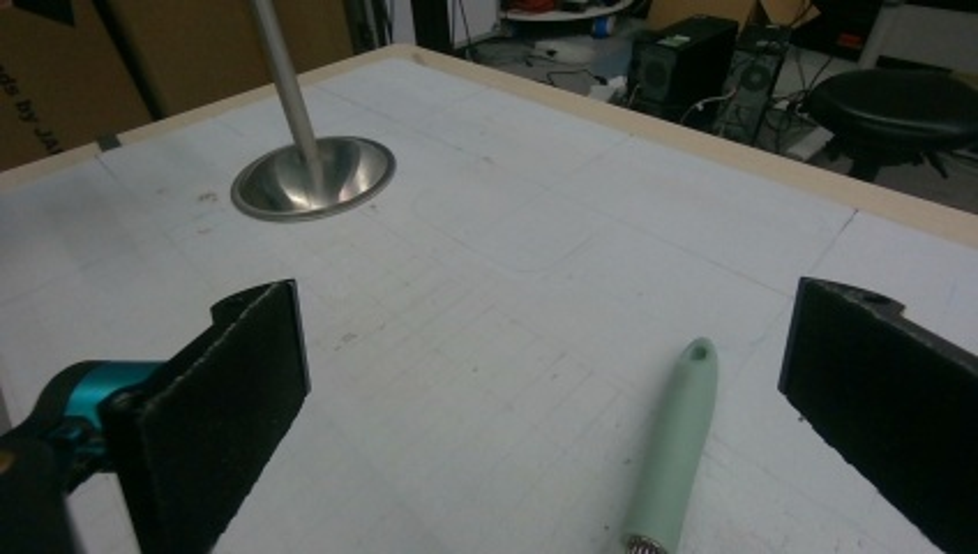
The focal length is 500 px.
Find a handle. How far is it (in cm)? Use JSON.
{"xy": [674, 444], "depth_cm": 21.9}
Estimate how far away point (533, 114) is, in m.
0.54
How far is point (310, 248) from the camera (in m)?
0.38
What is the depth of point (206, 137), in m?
0.54
